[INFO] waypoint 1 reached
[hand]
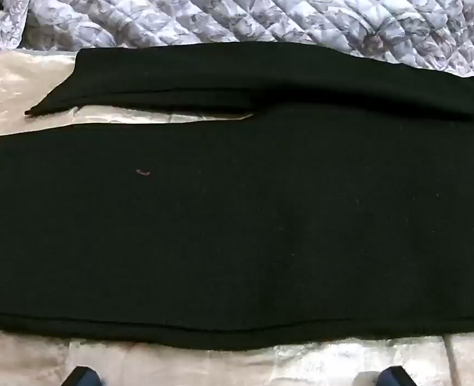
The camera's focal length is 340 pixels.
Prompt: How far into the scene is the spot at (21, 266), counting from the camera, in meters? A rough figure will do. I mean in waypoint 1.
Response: The camera is separated from the spot at (21, 266) by 0.12 m.

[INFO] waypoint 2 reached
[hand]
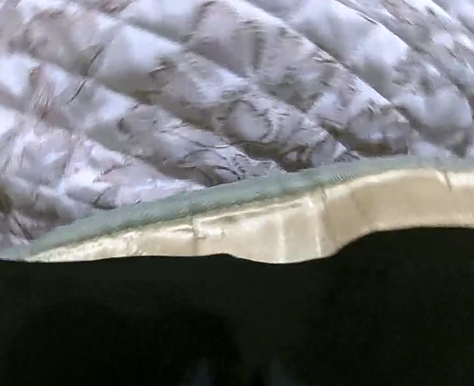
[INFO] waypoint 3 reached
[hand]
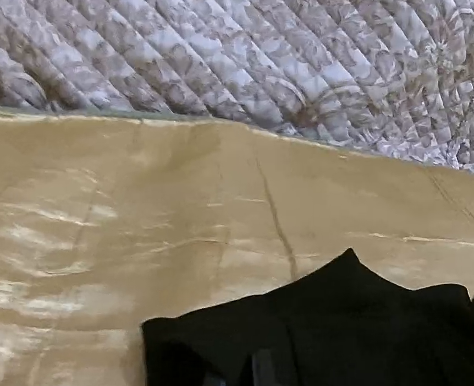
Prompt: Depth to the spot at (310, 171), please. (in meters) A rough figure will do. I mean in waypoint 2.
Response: The range from the camera to the spot at (310, 171) is 0.16 m.

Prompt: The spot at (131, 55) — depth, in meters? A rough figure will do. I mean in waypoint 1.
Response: Along the camera's viewing axis, the spot at (131, 55) is 0.31 m out.

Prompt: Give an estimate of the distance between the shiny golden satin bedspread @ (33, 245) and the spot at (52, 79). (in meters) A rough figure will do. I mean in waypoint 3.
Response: The shiny golden satin bedspread @ (33, 245) and the spot at (52, 79) sit about 0.25 m from each other.

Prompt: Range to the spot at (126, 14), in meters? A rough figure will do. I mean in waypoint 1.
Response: The camera sees the spot at (126, 14) at a depth of 0.37 m.

